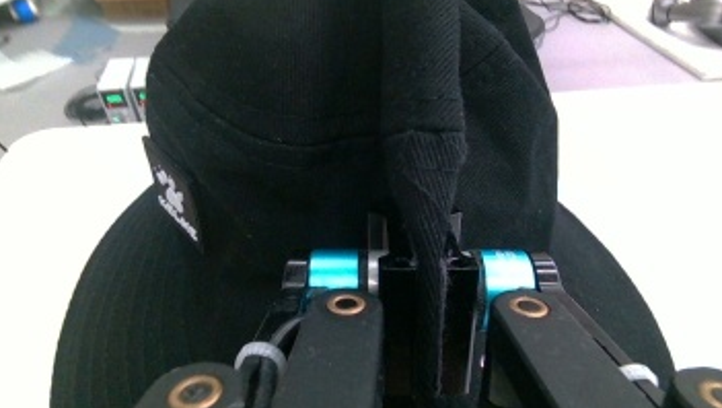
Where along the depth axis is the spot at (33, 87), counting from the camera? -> 1.665 metres
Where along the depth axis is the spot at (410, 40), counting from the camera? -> 0.083 metres
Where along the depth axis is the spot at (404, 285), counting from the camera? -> 0.087 metres
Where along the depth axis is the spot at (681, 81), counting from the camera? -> 1.804 metres
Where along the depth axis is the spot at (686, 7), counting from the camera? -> 2.072 metres
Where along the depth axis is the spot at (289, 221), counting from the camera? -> 0.118 metres
